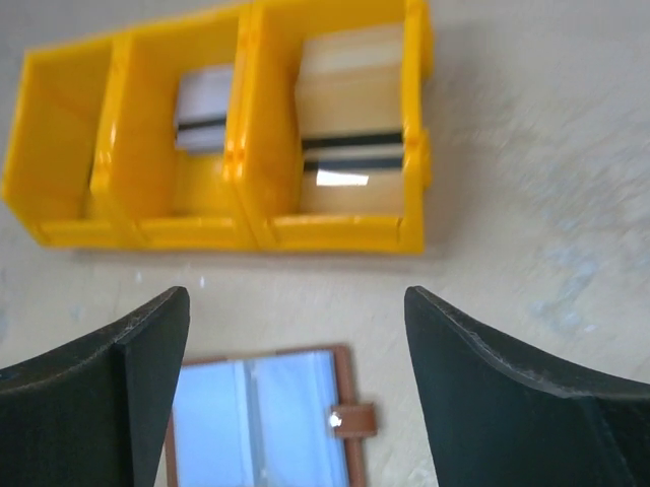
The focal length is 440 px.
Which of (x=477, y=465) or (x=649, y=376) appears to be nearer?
(x=477, y=465)

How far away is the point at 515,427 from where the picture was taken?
7.5 cm

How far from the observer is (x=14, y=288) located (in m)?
0.46

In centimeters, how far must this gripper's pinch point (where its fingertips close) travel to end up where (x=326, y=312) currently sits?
19.0

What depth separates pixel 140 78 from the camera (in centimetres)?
36.1

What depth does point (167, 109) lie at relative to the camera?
1.280ft

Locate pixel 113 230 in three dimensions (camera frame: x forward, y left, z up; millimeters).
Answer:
(365, 181, 11)

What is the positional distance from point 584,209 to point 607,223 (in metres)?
0.02

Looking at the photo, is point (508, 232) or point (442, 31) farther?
point (442, 31)

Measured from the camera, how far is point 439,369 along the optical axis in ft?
0.38

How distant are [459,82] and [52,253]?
0.42m

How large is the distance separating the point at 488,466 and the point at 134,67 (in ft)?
1.24

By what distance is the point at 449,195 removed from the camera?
32.3cm

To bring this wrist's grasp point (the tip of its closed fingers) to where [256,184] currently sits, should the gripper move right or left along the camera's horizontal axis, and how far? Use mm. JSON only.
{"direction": "left", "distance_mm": 37}

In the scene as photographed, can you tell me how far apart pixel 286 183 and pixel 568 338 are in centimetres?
21.9

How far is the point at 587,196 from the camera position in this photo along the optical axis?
0.29m

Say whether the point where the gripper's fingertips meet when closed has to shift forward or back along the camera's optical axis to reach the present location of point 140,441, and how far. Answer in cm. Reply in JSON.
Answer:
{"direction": "back", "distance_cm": 4.8}

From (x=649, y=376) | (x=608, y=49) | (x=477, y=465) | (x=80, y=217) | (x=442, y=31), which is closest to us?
(x=477, y=465)

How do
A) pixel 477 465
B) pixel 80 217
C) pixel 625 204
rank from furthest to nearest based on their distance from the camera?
pixel 80 217, pixel 625 204, pixel 477 465

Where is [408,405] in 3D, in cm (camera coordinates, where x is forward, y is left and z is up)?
(30.4, -5.7, -11.1)

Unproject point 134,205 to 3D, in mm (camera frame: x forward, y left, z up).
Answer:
(354, 157, 31)

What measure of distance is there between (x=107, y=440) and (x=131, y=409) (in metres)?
0.01

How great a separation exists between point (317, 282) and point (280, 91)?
0.15 metres

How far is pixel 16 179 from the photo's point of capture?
1.240ft

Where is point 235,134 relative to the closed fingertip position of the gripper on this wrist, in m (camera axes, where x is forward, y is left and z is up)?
(0.150, 0.052, 0.092)

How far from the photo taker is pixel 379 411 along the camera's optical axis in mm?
310

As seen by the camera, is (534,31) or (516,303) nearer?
(516,303)
